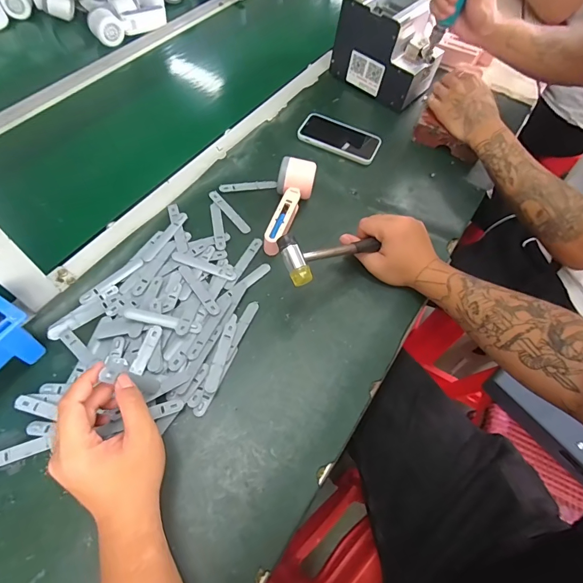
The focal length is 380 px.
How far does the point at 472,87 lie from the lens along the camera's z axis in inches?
25.35

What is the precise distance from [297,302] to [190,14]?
800 mm

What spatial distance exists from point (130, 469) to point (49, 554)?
0.148 meters

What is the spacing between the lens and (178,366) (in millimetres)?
455

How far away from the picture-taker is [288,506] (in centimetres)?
40.3

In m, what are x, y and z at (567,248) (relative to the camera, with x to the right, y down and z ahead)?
(0.399, -0.062, 0.551)

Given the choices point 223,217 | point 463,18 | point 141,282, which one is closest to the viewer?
point 141,282

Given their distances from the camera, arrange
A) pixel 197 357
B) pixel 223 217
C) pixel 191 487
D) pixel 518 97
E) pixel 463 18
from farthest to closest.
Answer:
pixel 518 97, pixel 463 18, pixel 223 217, pixel 197 357, pixel 191 487

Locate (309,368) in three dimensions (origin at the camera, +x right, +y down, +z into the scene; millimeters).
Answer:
(22, 98, 479)

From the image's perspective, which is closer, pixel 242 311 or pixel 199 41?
pixel 242 311

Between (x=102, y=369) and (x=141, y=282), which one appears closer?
(x=102, y=369)

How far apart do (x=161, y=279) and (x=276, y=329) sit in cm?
17.2

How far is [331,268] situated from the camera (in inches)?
21.64

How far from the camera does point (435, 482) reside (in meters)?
0.495

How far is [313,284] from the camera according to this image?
540 mm

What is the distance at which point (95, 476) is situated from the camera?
1.022 ft

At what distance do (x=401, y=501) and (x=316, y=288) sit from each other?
11.95 inches

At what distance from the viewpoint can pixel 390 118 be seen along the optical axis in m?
0.754

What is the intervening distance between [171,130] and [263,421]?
95.6 centimetres

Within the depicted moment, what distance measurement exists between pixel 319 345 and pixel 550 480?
525 millimetres

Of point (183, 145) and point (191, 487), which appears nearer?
point (191, 487)

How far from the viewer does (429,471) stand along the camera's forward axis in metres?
0.506

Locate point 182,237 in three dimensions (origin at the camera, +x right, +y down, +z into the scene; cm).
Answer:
(-16.1, -8.0, 55.1)
